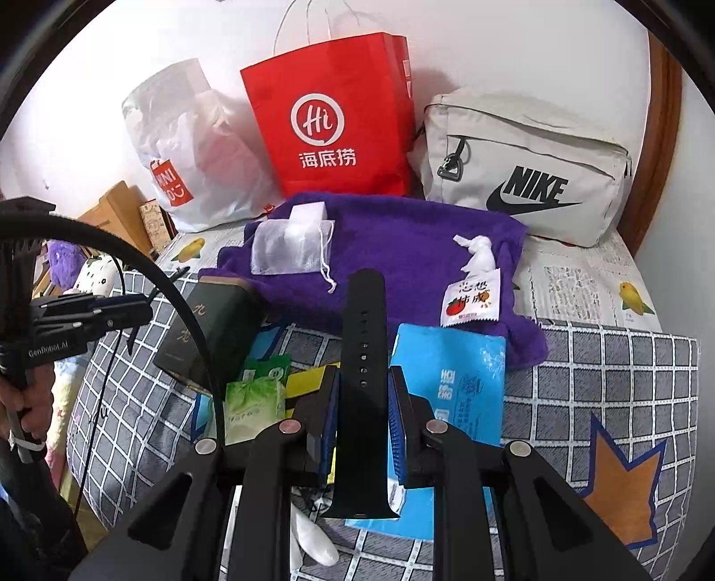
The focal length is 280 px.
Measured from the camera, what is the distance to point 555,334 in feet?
0.756

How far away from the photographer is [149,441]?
0.698 ft

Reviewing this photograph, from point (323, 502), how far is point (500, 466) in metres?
0.175

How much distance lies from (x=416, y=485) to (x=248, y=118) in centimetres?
65.3

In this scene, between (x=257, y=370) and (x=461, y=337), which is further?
(x=257, y=370)

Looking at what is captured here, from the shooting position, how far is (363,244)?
364mm

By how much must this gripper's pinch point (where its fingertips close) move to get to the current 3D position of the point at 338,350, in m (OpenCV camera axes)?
(-0.026, 0.010, 0.144)

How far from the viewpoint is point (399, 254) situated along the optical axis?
0.341 meters

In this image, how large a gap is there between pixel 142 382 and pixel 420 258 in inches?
15.98

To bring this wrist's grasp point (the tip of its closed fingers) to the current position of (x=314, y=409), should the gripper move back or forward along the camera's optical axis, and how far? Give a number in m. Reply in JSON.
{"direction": "back", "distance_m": 0.041}

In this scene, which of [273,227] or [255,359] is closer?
[255,359]

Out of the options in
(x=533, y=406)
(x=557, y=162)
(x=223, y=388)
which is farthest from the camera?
(x=557, y=162)

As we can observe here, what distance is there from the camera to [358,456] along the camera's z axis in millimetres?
96

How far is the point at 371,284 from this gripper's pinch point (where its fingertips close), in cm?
5.0

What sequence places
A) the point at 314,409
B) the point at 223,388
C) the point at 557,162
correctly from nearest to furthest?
the point at 314,409
the point at 223,388
the point at 557,162

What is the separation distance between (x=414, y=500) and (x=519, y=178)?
1.196ft

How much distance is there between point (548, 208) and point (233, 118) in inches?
24.63

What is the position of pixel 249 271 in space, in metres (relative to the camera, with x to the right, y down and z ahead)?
(-0.148, -0.042, 0.335)

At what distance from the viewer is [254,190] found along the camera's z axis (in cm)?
43.5

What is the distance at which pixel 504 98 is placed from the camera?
10.65 inches

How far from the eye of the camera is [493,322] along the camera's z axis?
0.738 feet

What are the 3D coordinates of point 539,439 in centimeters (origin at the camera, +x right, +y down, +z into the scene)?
(15.3, 11.8, 18.2)

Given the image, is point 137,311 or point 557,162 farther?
point 557,162

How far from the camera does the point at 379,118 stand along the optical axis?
303 millimetres

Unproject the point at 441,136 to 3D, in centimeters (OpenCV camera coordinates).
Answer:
(10.9, -23.2, 31.9)

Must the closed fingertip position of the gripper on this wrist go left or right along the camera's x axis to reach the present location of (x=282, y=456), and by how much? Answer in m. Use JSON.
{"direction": "left", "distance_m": 0.023}

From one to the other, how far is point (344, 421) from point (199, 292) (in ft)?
0.816
